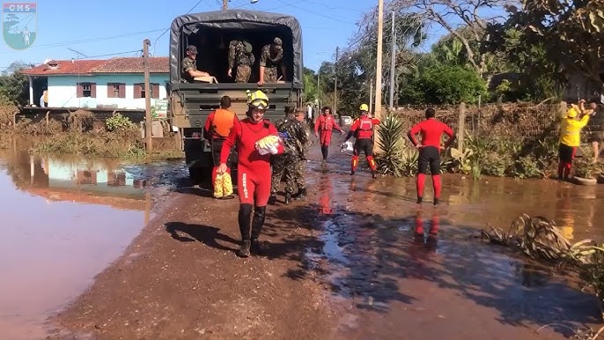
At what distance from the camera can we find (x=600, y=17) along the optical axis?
13.2 feet

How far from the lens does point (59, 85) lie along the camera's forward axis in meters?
44.4

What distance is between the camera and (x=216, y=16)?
11.0 metres

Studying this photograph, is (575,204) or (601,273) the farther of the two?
(575,204)

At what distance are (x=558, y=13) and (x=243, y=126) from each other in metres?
3.21

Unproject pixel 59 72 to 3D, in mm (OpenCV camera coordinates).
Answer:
(-18990, -7617, 43625)

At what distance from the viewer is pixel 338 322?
14.5ft

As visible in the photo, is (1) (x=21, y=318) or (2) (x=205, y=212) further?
(2) (x=205, y=212)

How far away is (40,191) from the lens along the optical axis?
463 inches

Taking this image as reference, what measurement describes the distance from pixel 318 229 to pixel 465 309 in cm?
319

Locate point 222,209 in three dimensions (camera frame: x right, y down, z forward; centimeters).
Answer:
(-127, 62, 885)

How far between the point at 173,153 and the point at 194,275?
538 inches

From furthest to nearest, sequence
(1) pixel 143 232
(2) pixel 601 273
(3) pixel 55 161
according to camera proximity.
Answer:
(3) pixel 55 161, (1) pixel 143 232, (2) pixel 601 273

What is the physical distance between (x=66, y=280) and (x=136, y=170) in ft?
32.5

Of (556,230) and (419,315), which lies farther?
(556,230)

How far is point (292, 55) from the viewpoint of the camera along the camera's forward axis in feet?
37.7

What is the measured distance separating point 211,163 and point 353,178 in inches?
144

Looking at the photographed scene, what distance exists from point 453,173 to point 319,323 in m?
10.1

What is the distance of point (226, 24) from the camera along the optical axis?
36.4 feet

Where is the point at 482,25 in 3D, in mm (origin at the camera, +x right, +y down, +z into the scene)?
(9837, -7875, 30297)

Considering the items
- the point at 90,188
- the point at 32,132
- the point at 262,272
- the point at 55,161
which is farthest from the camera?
the point at 32,132

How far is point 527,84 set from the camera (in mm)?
4723

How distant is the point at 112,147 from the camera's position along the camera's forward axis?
1956 cm
